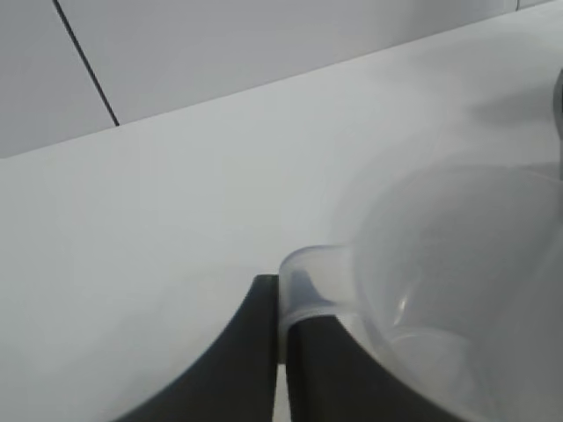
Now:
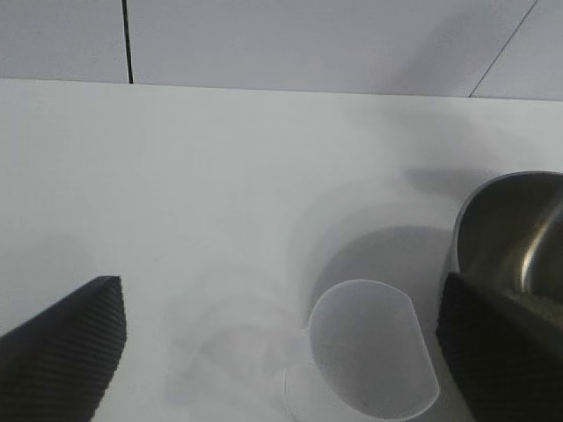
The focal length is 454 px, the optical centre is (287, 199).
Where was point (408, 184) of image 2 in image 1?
[470, 121]
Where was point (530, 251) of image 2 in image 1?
out of view
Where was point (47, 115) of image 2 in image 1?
[28, 186]
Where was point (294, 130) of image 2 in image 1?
[307, 112]
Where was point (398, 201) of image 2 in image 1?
[464, 144]
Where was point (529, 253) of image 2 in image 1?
out of view
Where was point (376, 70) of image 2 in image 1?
[386, 17]
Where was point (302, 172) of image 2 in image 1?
[327, 152]
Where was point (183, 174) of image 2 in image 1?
[182, 198]
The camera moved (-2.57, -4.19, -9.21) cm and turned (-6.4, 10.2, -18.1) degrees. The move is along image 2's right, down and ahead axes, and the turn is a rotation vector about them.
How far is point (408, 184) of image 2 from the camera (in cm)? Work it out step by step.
In image 1: (470, 121)
Lens distortion: small
Without the rotation = (470, 121) rotated by (6.4, -10.2, 18.1) degrees = (407, 121)
Disparity in y = 121 - 184 = -63 px
Pixels from centre = 121 - 199 = -78 px
Depth = (focal length · move down - pixels from centre · move ahead) / disparity = (454 · (-4.19) - (-78) · (-9.21)) / (-63) = (-1902.26 - 718.38) / (-63) = -2620.64 / (-63) = 41.6 cm
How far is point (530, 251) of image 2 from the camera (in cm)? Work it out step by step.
In image 1: out of view, so can't triangulate
Depth ≈ 35.3 cm
